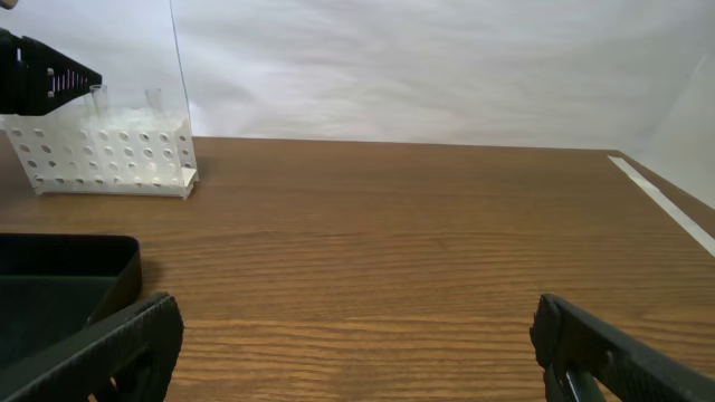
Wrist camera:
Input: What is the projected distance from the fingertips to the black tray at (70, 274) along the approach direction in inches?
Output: 7.2 inches
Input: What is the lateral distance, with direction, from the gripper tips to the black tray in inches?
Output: 10.3 inches left
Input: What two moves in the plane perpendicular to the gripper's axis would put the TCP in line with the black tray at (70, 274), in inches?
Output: 10.3 inches left, 5.4 inches down
